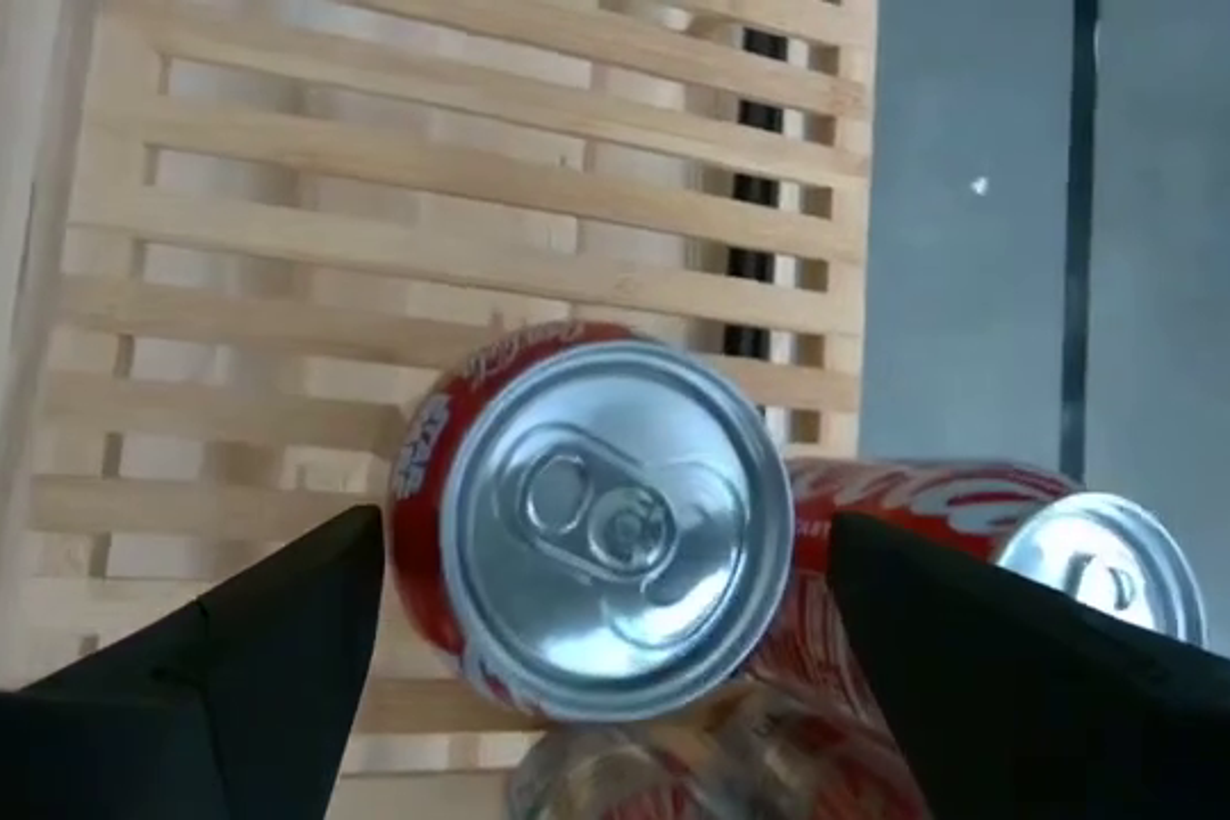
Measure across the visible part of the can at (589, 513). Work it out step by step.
Actual size ~ 5.9 cm
Endpoints: (589, 322), (589, 720)
Size in pixels = 720 - 322 = 398 px
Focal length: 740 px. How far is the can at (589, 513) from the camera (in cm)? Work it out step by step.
Distance = focal length * actual size / size in pixels = 740 * 5.9 / 398 = 11.0 cm
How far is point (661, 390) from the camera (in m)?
0.115
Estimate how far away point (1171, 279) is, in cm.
170.8
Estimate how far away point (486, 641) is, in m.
0.106
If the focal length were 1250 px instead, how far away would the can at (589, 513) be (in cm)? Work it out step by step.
Distance = focal length * actual size / size in pixels = 1250 * 5.9 / 398 = 18.5 cm
